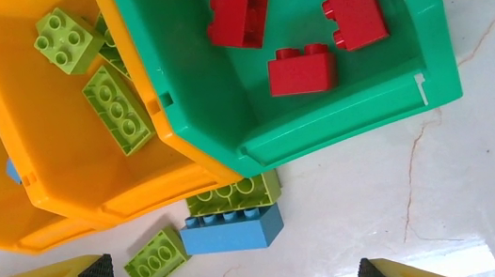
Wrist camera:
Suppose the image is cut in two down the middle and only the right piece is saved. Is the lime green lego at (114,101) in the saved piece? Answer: No
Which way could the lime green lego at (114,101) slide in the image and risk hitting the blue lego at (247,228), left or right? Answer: Right
